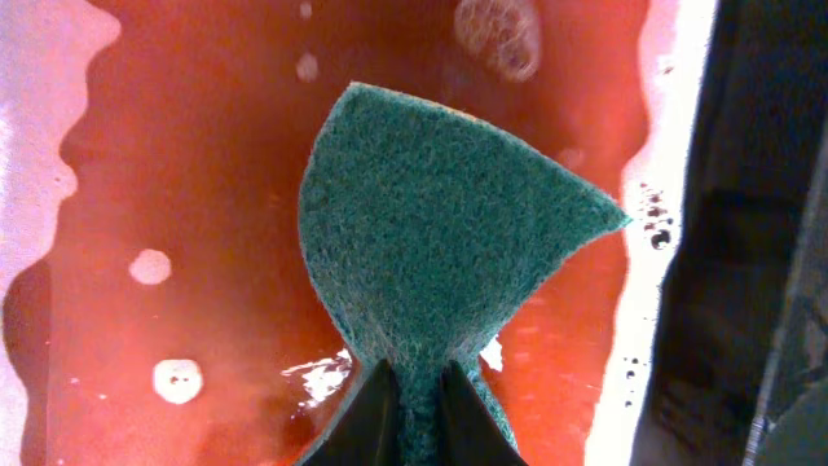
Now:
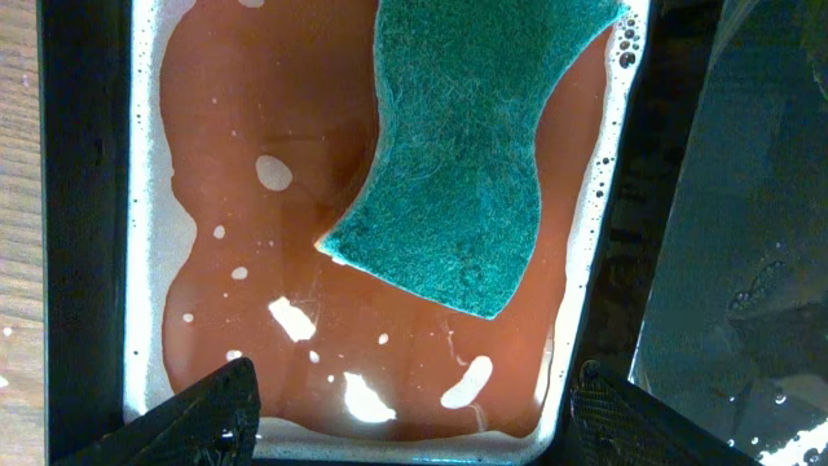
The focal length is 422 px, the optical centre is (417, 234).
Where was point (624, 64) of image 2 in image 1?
[655, 244]
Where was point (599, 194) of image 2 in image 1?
[628, 404]
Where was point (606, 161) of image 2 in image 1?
[635, 361]
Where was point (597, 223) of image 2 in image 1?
[630, 434]
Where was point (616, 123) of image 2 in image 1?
[647, 319]
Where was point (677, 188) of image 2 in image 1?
[747, 443]
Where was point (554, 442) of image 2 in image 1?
out of view
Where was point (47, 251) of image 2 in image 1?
out of view
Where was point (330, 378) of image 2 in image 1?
out of view
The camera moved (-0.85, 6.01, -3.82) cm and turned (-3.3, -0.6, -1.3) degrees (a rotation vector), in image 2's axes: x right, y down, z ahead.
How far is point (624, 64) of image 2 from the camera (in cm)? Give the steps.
In image 1: (655, 244)
Lens distortion: small
With the camera's turn undone = (655, 244) rotated by (3.3, 0.6, 1.3) degrees = (661, 225)
Shift in y = 225 − 64 = 161 px
Pixels from centre = 225 − 234 = -9 px
Depth = (focal length × move down − pixels from centre × move ahead) / shift = (422 × 6.01 − (-9) × (-3.82)) / 161 = (2536.22 − 34.38) / 161 = 2501.84 / 161 = 15.5 cm
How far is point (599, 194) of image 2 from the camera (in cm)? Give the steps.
In image 1: (628, 404)
Lens distortion: small
With the camera's turn undone = (628, 404) rotated by (3.3, 0.6, 1.3) degrees = (625, 382)
Shift in y = 382 − 194 = 188 px
Pixels from centre = 382 − 234 = 148 px
Depth = (focal length × move down − pixels from centre × move ahead) / shift = (422 × 6.01 − 148 × (-3.82)) / 188 = (2536.22 − (-565.36)) / 188 = 3101.58 / 188 = 16.5 cm
